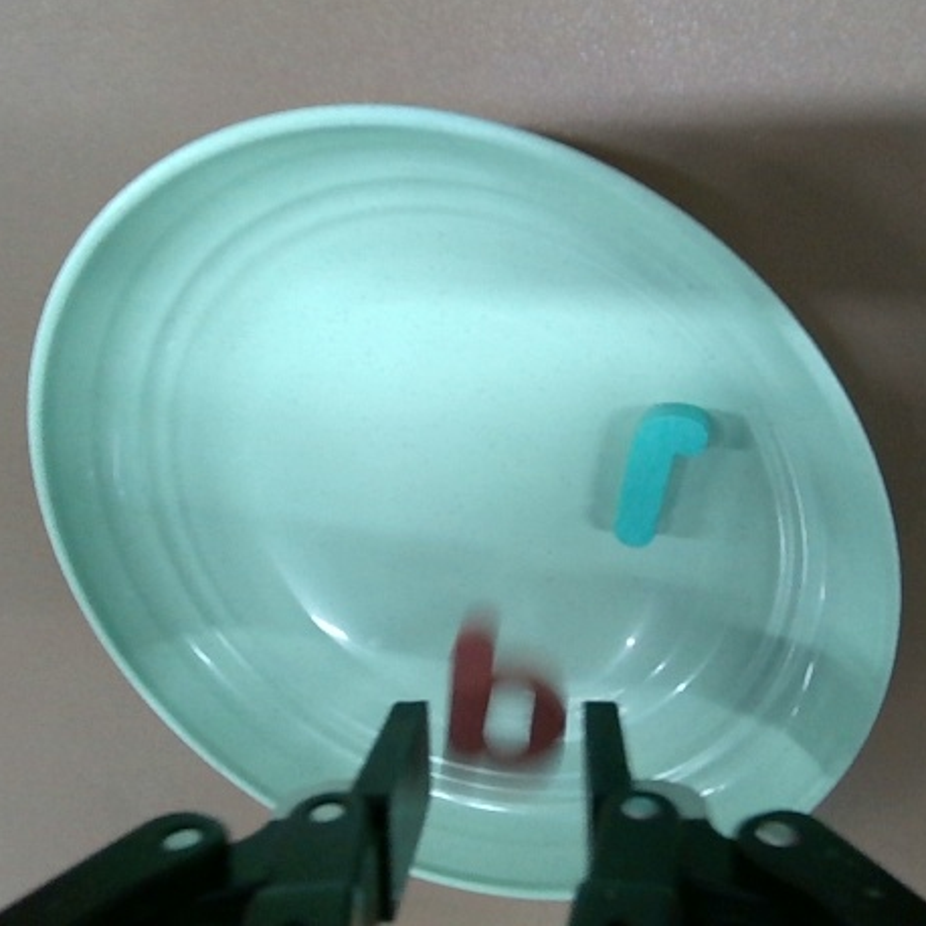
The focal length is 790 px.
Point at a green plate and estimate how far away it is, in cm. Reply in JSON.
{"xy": [364, 354], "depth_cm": 17.6}
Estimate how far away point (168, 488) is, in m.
0.199
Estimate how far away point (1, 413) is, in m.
0.221
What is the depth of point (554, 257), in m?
0.153
